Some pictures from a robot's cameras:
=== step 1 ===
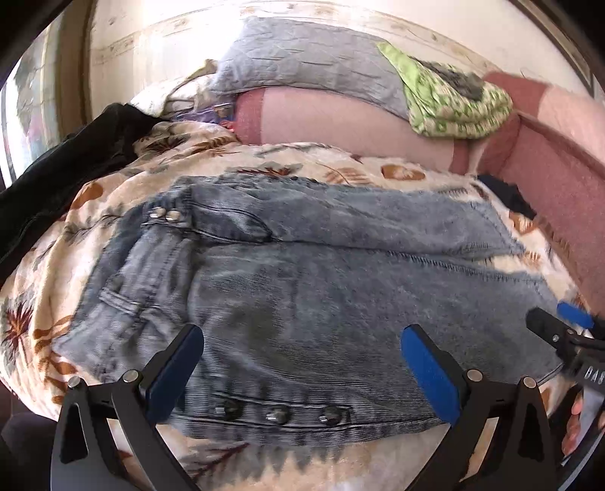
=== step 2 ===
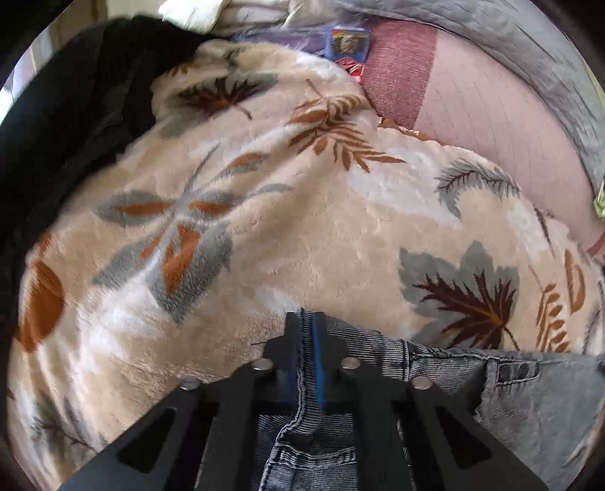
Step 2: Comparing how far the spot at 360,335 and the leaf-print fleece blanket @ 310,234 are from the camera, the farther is the leaf-print fleece blanket @ 310,234.
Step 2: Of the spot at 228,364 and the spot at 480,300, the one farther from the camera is the spot at 480,300.
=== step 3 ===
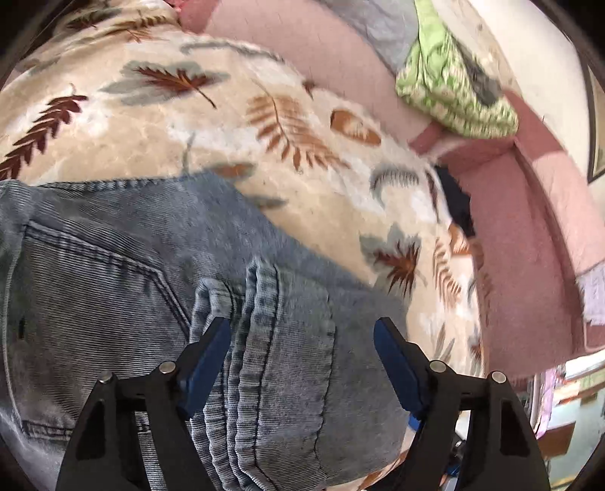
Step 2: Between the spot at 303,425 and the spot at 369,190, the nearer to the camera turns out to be the spot at 303,425.
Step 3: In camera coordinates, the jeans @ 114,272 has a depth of 0.095m.
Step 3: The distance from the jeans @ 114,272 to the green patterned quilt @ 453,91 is 0.603m.
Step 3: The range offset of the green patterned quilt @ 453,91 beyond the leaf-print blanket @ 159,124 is 0.155m.
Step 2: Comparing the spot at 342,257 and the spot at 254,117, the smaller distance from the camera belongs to the spot at 342,257.
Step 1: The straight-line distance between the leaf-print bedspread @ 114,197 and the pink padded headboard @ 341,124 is 0.576m.
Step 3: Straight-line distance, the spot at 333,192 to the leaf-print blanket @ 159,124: 0.199m.
